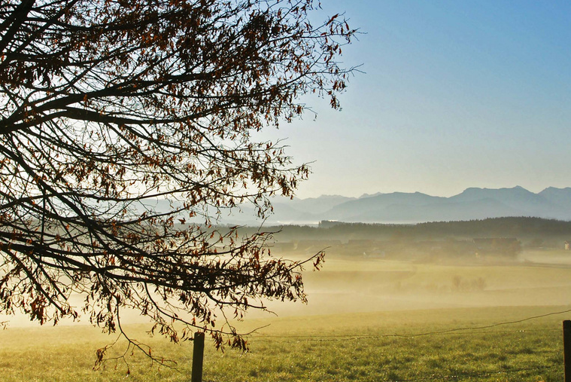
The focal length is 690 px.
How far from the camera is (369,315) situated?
1043 inches

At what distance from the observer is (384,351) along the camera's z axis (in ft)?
54.0

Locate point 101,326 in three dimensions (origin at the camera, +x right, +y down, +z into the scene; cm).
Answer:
(-165, 119, 617)

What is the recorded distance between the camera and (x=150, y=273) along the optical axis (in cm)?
619

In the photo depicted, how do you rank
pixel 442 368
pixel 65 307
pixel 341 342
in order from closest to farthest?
pixel 65 307, pixel 442 368, pixel 341 342

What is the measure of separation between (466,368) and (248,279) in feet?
31.2

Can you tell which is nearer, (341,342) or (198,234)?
(198,234)

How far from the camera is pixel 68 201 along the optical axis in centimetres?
623

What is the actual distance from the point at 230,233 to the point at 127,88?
1693mm

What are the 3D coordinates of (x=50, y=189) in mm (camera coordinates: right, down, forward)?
(-2168, -18, 6247)

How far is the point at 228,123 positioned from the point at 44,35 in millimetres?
1952

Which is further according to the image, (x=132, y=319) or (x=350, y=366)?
(x=350, y=366)

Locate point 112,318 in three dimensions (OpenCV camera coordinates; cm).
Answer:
(-151, 109, 603)

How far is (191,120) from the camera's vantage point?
21.3 ft

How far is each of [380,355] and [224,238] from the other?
413 inches

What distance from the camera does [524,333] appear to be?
19673 mm

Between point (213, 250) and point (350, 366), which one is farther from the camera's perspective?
point (350, 366)

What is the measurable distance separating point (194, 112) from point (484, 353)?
1188cm

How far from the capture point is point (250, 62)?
6.62 m

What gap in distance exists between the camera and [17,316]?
6219 mm

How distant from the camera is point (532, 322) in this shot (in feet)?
75.4

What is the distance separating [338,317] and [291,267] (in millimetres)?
20058

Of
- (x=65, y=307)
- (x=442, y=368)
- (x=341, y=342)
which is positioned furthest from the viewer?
(x=341, y=342)
